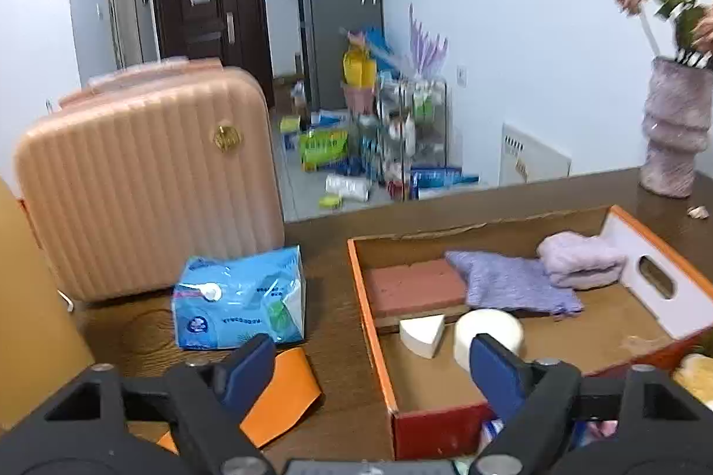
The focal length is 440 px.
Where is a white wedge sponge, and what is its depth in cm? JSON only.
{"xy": [423, 335], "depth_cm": 38.7}
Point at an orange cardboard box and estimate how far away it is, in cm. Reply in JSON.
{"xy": [668, 306], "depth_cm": 38.2}
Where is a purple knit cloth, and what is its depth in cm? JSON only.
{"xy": [513, 283], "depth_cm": 42.4}
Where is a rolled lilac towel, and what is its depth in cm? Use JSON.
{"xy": [580, 259], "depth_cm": 43.7}
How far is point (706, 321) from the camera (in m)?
0.324
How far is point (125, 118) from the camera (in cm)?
38.1
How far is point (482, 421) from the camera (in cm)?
26.6
